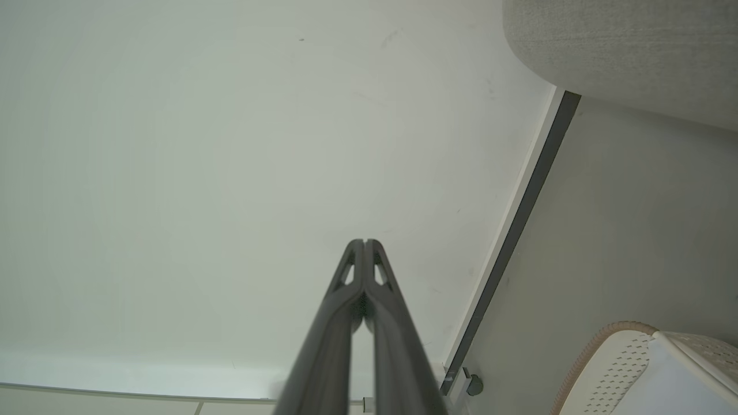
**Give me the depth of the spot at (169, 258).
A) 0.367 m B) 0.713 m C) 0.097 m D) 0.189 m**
B

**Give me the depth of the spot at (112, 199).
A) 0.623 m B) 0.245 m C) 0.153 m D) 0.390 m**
A

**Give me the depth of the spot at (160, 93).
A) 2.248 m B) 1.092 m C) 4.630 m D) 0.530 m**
D

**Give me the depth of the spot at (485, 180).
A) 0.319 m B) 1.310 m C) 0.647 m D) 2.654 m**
C

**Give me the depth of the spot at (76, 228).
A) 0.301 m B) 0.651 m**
B

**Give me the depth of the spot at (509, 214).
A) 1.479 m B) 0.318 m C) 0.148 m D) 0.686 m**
D

